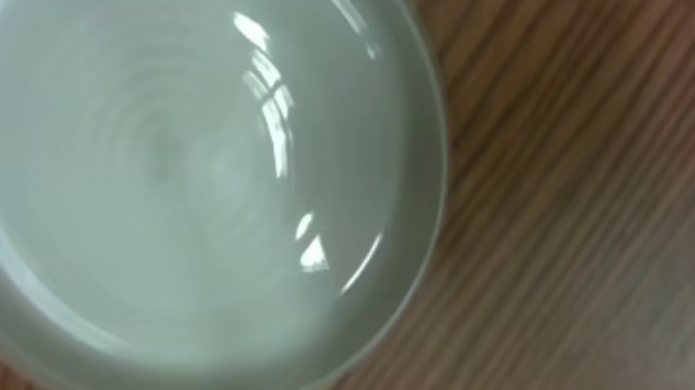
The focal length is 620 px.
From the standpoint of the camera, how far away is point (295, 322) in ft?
0.753

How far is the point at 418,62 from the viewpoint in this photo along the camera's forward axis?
209mm

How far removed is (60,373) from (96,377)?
0.015 metres

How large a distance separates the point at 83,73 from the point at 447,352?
0.541 ft

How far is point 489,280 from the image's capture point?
22.2 cm

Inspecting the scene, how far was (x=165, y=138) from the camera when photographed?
22.0cm

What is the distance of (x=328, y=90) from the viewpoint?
21.3 cm

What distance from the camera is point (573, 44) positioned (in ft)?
0.676

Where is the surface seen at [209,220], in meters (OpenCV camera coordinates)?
(-0.050, 0.010, 0.224)

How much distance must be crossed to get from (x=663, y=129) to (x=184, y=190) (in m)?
0.164

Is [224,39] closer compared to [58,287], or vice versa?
[224,39]

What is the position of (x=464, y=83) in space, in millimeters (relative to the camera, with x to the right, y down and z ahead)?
(38, -37, 210)

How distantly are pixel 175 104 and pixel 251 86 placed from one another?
28mm

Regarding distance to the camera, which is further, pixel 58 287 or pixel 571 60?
pixel 58 287

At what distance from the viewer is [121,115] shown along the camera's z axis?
0.718ft

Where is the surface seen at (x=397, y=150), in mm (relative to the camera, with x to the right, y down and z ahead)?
(17, -15, 215)

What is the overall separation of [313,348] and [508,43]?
127 mm

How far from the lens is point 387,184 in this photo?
0.218 metres

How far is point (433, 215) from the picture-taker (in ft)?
0.711

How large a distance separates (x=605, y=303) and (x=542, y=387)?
0.039 metres
